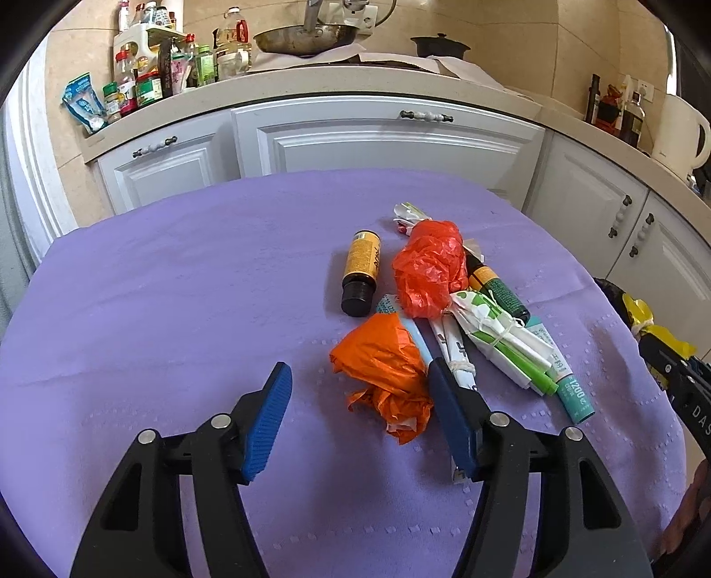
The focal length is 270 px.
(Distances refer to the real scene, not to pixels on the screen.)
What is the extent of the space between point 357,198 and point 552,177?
2.182 feet

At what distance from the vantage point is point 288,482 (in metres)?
0.103

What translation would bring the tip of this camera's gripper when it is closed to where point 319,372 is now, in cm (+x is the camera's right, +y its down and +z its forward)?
(-2.2, 0.6, 1.6)

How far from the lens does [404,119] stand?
1.550 feet

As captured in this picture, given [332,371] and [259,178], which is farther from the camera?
[259,178]

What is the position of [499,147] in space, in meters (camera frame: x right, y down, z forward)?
(0.355, -0.382, 0.549)

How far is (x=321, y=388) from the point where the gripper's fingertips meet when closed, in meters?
0.026

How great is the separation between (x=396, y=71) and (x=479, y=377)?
57.9 cm

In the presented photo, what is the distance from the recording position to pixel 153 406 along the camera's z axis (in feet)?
0.393

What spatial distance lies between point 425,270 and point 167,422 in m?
0.174

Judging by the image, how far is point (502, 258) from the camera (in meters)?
0.226

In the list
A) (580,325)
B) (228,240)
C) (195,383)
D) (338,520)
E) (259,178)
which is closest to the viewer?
(338,520)

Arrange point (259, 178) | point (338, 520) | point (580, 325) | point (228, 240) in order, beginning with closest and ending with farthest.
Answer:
1. point (338, 520)
2. point (580, 325)
3. point (228, 240)
4. point (259, 178)

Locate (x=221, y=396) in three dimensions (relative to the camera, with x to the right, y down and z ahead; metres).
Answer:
(-0.077, 0.055, 0.132)

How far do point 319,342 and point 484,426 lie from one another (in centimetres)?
11.0

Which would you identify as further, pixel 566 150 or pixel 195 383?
pixel 566 150

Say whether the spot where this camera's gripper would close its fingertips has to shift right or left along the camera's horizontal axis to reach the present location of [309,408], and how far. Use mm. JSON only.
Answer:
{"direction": "left", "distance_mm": 26}

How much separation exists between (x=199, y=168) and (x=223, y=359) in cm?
53.8

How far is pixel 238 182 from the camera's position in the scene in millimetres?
326

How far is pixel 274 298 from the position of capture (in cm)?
18.5

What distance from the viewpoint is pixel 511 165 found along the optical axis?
0.589 m

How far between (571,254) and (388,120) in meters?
0.430

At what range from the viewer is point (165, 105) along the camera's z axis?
0.343m

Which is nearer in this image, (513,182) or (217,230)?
(217,230)

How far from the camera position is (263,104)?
1.297ft

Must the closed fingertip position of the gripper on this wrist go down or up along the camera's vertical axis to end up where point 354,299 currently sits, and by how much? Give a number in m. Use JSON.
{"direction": "up", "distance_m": 0.034}

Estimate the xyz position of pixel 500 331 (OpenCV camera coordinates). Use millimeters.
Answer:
(79, 18, 138)
